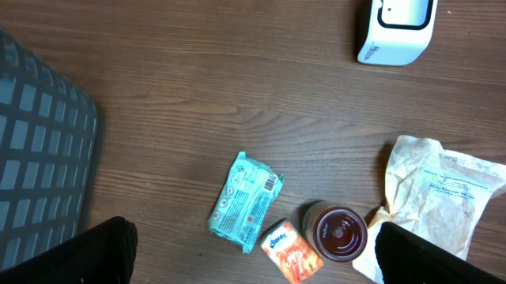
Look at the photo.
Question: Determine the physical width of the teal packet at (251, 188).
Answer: Roughly 6.7 cm

